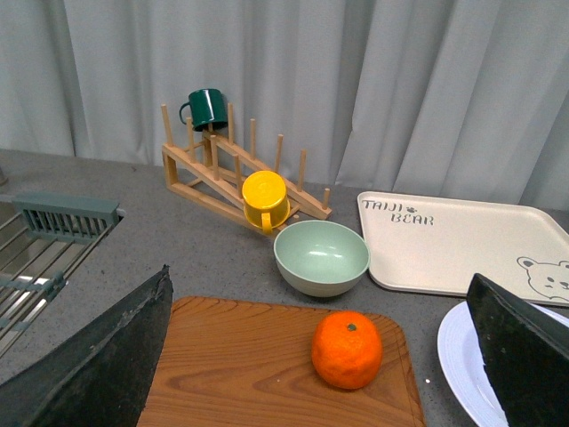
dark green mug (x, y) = <206, 107>
